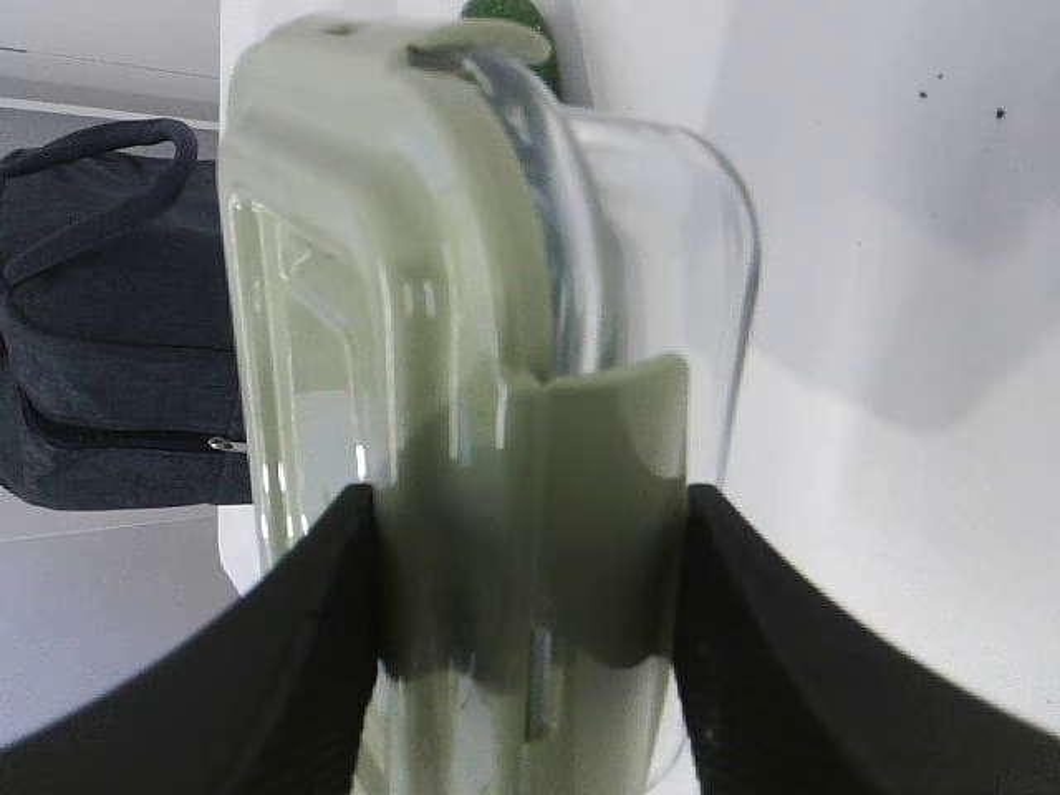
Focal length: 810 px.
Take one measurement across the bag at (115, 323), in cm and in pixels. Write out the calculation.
True size ≈ 21.4 cm
Opposite edges: (105, 125), (126, 507)
Size in the image = sqrt((126 - 105)^2 + (507 - 125)^2) = 383 px
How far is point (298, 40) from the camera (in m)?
0.121
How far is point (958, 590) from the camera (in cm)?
18.5
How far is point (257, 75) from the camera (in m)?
0.132
